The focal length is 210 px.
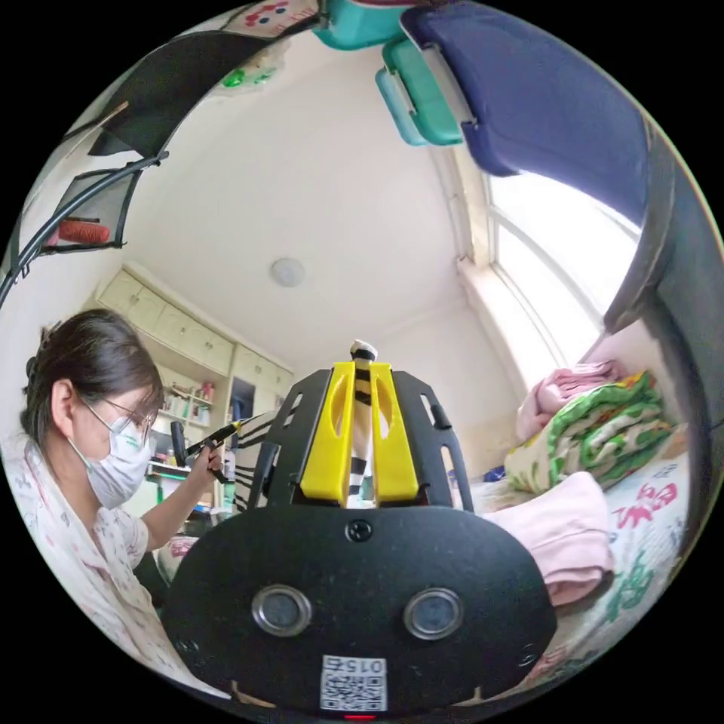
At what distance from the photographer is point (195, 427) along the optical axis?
13.724 ft

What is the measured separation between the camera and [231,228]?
3071mm

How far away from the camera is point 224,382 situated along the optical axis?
4.89m

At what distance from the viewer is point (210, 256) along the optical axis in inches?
134.09

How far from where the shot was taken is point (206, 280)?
3.85m

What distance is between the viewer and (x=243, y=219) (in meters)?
3.00

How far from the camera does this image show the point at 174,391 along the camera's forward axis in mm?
3975

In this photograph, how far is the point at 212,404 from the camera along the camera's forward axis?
469.4cm
